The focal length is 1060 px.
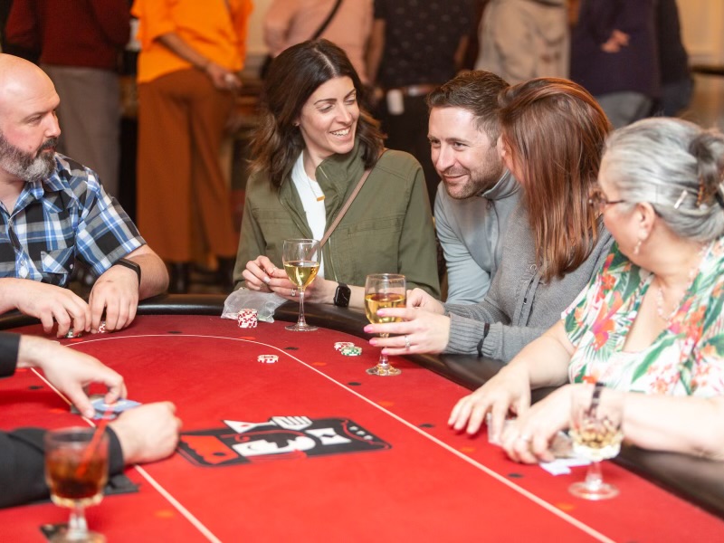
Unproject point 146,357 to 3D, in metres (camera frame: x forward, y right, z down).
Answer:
(2.48, -0.50, 0.20)

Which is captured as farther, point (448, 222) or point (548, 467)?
point (448, 222)

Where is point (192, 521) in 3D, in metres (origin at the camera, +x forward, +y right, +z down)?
(1.55, -0.25, 0.37)

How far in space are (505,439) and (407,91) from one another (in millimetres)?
4177

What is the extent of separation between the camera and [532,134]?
258cm

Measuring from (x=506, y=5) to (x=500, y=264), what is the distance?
3.03 m

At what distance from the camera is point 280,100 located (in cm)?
351

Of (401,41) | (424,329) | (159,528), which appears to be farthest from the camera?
(401,41)

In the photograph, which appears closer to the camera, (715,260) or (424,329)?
(715,260)

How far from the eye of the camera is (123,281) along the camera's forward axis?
285cm

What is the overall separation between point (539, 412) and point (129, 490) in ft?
2.27

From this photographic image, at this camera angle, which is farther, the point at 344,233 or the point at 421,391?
the point at 344,233

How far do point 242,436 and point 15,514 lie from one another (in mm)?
449

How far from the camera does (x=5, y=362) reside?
6.73ft

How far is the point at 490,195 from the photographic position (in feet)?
10.4

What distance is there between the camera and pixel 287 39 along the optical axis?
5451 millimetres

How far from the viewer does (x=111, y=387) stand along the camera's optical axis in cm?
203

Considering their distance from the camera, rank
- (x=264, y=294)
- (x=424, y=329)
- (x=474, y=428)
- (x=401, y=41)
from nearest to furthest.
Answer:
(x=474, y=428), (x=424, y=329), (x=264, y=294), (x=401, y=41)

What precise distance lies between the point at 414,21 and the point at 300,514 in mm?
4446

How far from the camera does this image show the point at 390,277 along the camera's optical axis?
92.4 inches

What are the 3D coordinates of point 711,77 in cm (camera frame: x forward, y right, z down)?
(838, 279, -155)

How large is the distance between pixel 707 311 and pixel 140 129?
4543mm

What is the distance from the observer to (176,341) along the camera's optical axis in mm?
2642
